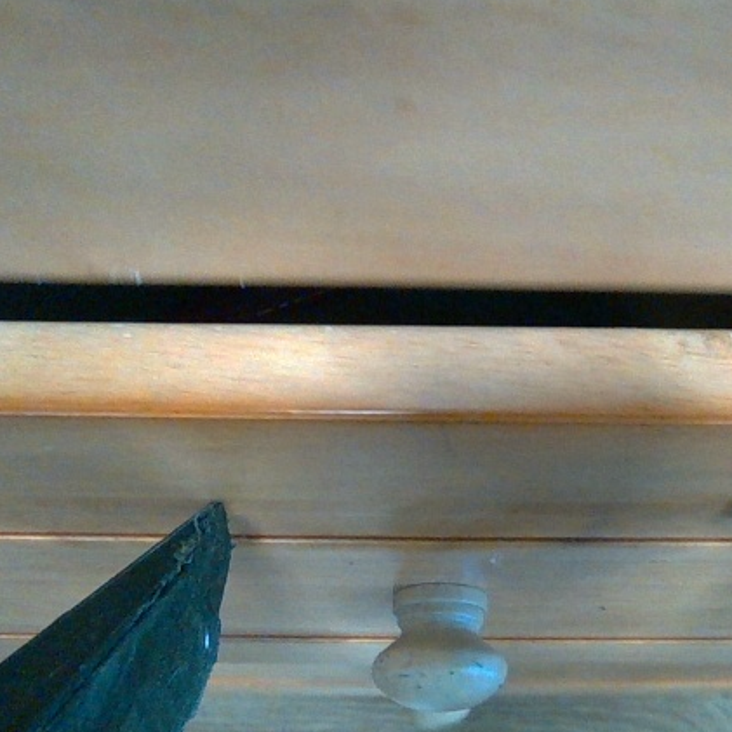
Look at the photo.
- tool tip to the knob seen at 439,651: 2.4 centimeters
